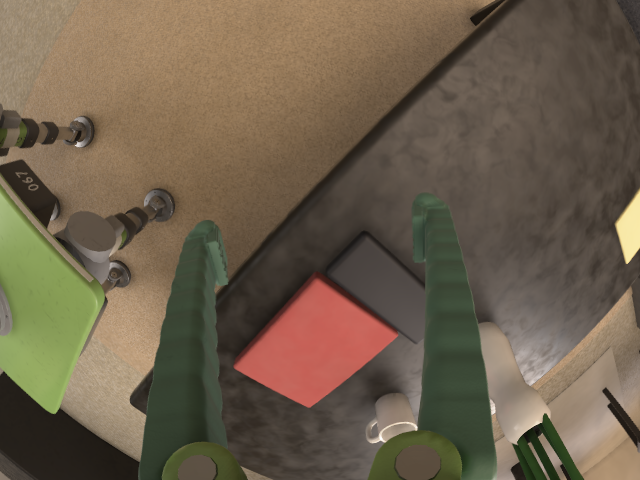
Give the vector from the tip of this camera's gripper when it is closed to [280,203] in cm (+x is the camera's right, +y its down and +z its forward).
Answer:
(-10.2, -9.0, 59.0)

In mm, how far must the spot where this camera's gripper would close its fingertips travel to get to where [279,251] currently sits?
195

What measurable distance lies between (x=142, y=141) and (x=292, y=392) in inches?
29.22

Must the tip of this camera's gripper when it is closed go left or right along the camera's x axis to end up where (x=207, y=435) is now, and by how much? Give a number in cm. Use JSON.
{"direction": "left", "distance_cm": 2.7}

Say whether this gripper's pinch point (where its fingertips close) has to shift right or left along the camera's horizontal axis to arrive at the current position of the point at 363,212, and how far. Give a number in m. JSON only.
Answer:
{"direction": "right", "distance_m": 0.058}

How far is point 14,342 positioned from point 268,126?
778 millimetres

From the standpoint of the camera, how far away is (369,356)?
1.503 feet

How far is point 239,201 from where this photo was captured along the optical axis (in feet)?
2.690

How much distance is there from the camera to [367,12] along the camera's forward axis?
2.098 ft

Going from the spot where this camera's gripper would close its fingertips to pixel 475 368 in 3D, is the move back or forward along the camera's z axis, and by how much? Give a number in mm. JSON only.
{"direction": "back", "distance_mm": 161}

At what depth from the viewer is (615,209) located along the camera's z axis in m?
0.397

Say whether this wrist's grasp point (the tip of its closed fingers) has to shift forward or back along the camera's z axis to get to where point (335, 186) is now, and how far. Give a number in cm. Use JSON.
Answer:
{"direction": "forward", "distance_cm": 15.5}

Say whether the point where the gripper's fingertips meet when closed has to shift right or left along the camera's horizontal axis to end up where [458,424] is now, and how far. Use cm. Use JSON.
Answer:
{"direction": "right", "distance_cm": 3.4}

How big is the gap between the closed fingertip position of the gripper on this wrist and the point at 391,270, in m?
0.205

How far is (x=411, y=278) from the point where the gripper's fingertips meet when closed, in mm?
228

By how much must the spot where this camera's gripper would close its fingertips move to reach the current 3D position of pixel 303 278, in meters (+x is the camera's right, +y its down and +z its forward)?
(-0.021, 0.060, 0.201)

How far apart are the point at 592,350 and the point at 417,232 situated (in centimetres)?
171.6

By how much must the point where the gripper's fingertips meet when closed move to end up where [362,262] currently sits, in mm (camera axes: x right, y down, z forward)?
(57, 36, 170)

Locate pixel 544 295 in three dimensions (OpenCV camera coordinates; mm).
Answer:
(401, 99, 457)

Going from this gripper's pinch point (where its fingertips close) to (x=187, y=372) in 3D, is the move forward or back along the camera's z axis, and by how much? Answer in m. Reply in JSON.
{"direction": "back", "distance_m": 0.147}
